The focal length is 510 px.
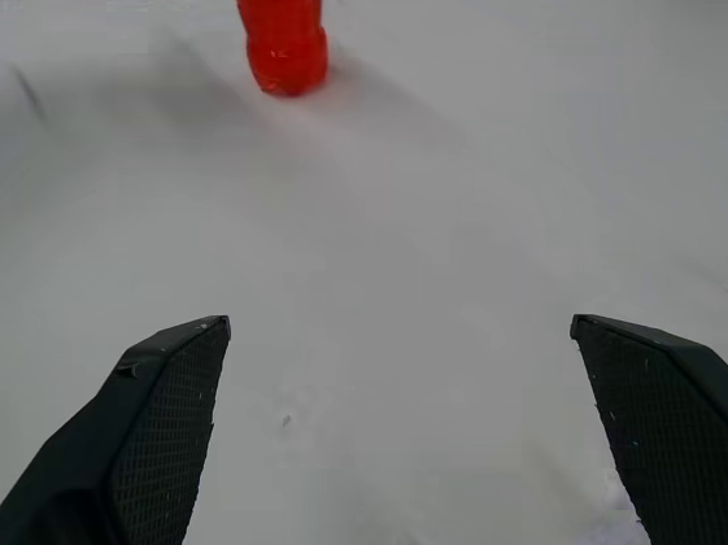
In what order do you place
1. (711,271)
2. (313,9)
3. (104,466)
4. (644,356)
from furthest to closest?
(313,9) > (711,271) > (644,356) > (104,466)

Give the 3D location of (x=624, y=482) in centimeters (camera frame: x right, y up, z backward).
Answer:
(4.3, -3.4, -8.4)

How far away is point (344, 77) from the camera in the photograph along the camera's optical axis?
36.2cm

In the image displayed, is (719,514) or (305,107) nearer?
(719,514)

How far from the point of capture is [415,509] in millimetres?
180

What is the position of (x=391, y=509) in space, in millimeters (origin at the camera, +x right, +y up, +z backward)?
(10, -84, -180)

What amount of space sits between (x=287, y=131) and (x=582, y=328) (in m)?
0.262

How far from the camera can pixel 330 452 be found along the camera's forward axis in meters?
0.194

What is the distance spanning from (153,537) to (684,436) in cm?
7.3

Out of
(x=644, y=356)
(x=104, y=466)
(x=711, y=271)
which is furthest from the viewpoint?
(x=711, y=271)

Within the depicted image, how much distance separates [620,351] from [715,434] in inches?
0.93

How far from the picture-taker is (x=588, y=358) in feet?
0.323

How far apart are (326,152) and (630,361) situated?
25.2 cm

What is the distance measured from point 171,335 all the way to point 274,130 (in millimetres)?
263

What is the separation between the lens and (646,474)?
79mm

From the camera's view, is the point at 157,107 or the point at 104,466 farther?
the point at 157,107

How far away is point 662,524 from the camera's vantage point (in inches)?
2.92

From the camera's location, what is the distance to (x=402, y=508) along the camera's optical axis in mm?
181

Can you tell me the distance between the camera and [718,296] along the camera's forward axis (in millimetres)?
236

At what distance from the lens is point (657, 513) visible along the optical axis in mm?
76

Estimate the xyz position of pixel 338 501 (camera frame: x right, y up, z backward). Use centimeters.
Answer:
(-0.9, -8.2, -18.0)
